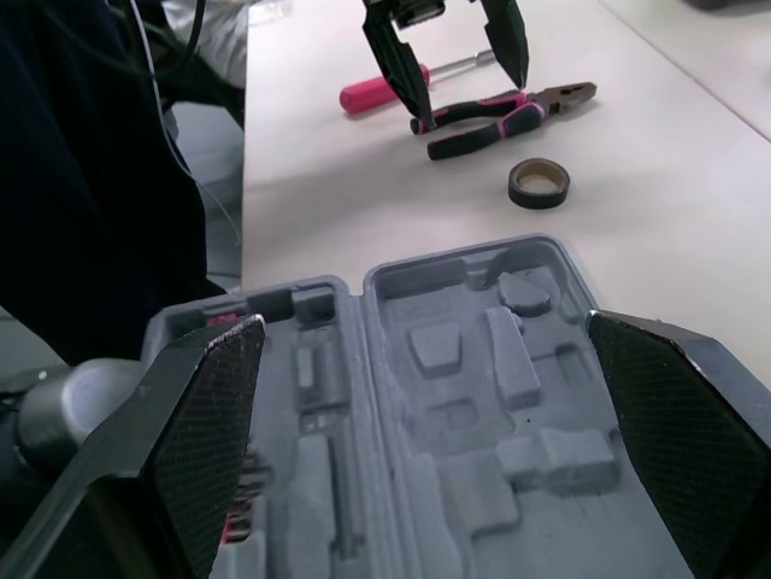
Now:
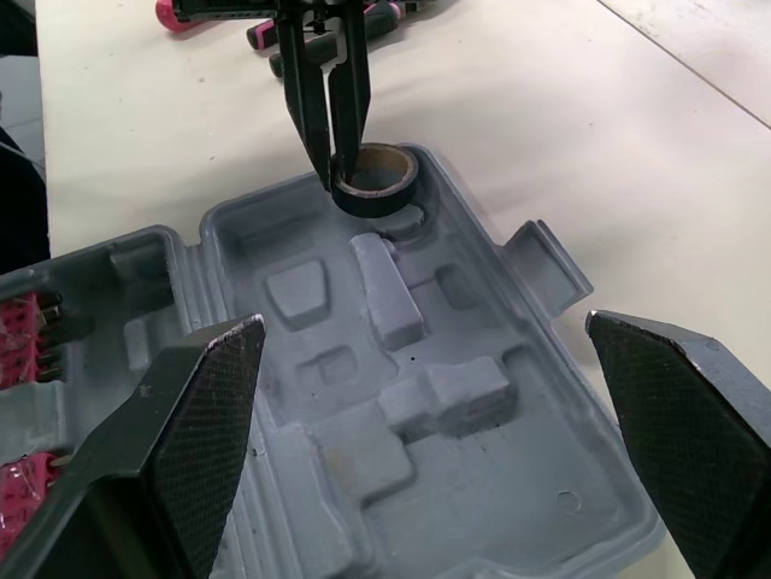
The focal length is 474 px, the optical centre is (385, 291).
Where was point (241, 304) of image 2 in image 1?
[390, 351]
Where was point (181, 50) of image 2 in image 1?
[355, 129]
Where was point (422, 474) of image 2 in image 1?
[526, 522]
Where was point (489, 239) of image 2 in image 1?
hidden
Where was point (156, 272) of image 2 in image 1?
[324, 312]
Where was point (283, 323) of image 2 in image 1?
[420, 371]
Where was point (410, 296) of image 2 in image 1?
[532, 366]
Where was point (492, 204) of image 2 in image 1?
[613, 296]
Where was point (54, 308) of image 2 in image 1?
hidden
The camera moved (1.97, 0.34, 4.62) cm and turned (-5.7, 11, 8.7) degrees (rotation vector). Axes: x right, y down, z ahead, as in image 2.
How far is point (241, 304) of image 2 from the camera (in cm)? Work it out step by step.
Same point in image 1: (390, 351)
Lens distortion: small
With the camera's turn undone = (390, 351) rotated by (5.7, -11, -8.7) degrees = (304, 310)
Parallax in x = 304 - 241 = 63 px
Pixels from centre = 304 - 385 = -81 px
Depth = (focal length × move right - pixels from centre × move ahead) / parallax = (474 × 1.97 - (-81) × 4.62) / 63 = (933.78 - (-374.22)) / 63 = 1308 / 63 = 20.8 cm
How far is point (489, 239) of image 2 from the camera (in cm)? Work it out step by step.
Same point in image 1: hidden, so can't triangulate
Estimated depth ≈ 20.8 cm
